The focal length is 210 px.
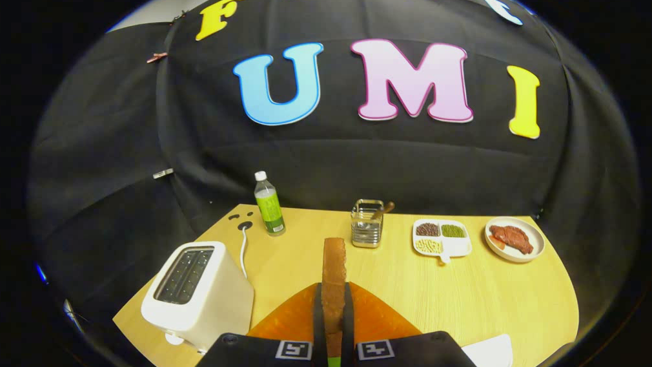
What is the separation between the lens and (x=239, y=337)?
60 mm

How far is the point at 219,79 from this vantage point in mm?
639

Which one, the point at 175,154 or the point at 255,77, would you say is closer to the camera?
the point at 255,77

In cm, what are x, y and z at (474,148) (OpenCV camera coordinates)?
(45.3, -13.7, 52.7)

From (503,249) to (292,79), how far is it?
32.06 inches

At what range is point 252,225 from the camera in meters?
0.653

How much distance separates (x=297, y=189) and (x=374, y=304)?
26.04 inches

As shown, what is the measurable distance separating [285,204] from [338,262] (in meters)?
0.683

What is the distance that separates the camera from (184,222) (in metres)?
0.877

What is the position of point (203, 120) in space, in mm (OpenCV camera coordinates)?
(-506, -308, 731)

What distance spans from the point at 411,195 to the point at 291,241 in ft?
1.341

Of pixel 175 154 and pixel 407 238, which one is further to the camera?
pixel 175 154

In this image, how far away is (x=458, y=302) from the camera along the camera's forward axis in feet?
0.924

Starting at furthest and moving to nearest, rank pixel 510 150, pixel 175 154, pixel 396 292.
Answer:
1. pixel 175 154
2. pixel 510 150
3. pixel 396 292

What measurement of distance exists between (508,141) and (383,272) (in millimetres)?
607

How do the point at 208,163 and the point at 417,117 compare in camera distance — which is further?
the point at 208,163

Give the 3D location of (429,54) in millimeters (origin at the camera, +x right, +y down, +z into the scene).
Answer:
(286, -438, 444)

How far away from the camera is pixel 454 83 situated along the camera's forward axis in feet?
1.515

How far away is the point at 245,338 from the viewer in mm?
60

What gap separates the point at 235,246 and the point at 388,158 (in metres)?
0.540

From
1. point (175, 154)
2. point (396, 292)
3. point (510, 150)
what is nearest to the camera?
point (396, 292)

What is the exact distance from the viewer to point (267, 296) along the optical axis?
0.360 metres

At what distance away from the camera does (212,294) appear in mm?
219
